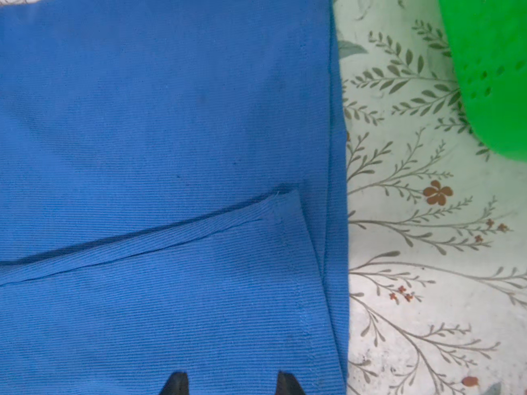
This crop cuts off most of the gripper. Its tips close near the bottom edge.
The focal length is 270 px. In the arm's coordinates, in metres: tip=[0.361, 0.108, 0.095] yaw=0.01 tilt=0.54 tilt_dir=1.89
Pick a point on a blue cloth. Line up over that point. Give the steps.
Blue cloth: pixel (99, 223)
Going straight down, the gripper lands at: (251, 326)
Gap right in the picture ≈ -0.102 m
Gap up in the picture ≈ 0.062 m
Picture right, in the arm's axes = (cos(yaw), sin(yaw)) = (cos(0.01), sin(0.01)) = (1.000, 0.010)
Picture up, in the arm's axes = (-sin(yaw), cos(yaw)) = (-0.010, 1.000)
Move = gap right * picture right + gap up * picture up = -0.102 * (1.000, 0.010) + 0.062 * (-0.010, 1.000) = (-0.103, 0.061) m
Goal = tip + move = (0.361, 0.108) + (-0.103, 0.061) = (0.258, 0.169) m
Length of the move = sqrt((-0.103)^2 + 0.061^2) = 0.120 m
Lined up before moving (within 0.02 m)? 0.120 >= 0.02, so no
